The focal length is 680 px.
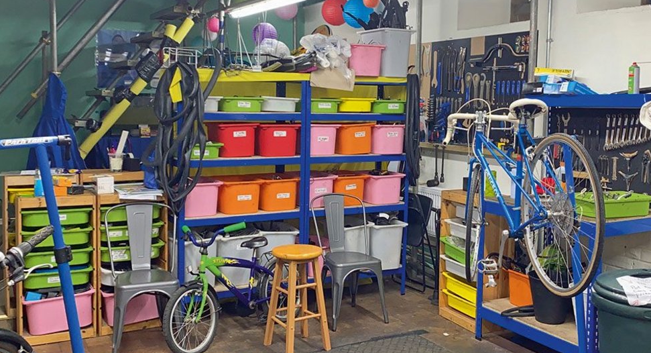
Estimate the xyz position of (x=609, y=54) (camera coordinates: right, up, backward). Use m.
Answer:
(1.90, 0.81, -4.48)

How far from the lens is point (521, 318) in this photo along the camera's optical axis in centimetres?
444

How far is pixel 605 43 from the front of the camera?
14.8 ft

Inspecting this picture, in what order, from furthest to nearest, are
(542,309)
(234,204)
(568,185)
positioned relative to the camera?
(234,204) → (542,309) → (568,185)

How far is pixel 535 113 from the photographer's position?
12.4 feet

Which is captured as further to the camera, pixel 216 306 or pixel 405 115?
pixel 405 115

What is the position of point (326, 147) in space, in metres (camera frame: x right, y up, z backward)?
(0.01, 0.23, -5.46)

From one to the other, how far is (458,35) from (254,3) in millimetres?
1837

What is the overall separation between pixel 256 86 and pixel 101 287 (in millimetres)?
1976

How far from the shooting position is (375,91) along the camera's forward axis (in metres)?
6.13

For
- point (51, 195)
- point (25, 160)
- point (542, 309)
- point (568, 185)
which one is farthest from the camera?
point (25, 160)

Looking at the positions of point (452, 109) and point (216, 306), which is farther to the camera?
point (452, 109)

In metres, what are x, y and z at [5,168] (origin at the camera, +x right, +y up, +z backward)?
(-3.39, 0.08, -7.33)

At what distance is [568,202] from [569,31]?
5.90 ft

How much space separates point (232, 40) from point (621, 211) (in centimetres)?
574

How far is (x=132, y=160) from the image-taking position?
17.5 feet

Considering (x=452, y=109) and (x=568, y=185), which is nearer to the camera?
(x=568, y=185)

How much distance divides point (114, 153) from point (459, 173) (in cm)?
293

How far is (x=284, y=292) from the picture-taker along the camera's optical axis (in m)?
4.49

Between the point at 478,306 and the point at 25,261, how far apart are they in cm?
303

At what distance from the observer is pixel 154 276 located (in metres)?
4.44

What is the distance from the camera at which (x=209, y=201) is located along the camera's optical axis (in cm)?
503

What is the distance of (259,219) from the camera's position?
520cm
